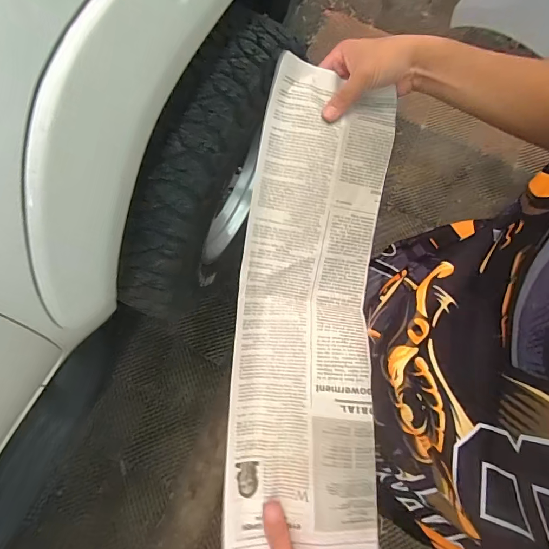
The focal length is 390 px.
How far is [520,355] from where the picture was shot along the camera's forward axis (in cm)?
25.6

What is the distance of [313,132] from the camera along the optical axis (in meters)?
0.43

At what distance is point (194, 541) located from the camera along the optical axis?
1.21 m

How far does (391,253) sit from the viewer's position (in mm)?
526

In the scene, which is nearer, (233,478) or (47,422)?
(233,478)

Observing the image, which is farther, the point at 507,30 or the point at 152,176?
the point at 507,30

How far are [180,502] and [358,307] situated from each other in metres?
1.07

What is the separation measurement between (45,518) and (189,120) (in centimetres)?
118.2

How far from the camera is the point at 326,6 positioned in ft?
5.40

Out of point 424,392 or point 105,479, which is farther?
point 105,479

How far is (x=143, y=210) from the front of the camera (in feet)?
2.22

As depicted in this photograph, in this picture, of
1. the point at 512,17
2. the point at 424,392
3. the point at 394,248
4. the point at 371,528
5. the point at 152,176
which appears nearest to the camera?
the point at 424,392

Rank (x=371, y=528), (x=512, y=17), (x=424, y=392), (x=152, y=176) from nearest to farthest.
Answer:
(x=424, y=392) < (x=371, y=528) < (x=152, y=176) < (x=512, y=17)

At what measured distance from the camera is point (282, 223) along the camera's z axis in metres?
0.44

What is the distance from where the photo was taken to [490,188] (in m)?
1.49

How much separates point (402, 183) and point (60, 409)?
55.29 inches

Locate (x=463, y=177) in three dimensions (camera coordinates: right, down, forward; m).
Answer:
(0.731, -0.382, 1.493)

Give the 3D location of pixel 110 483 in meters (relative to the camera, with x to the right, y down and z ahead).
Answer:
(-0.498, 0.624, 1.222)

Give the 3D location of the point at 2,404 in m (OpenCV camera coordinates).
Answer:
(-0.815, 0.384, 1.180)

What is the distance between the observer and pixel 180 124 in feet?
2.12

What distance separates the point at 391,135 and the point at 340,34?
1465mm

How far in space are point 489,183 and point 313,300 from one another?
4.420 ft

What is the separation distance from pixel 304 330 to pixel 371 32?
5.694 feet
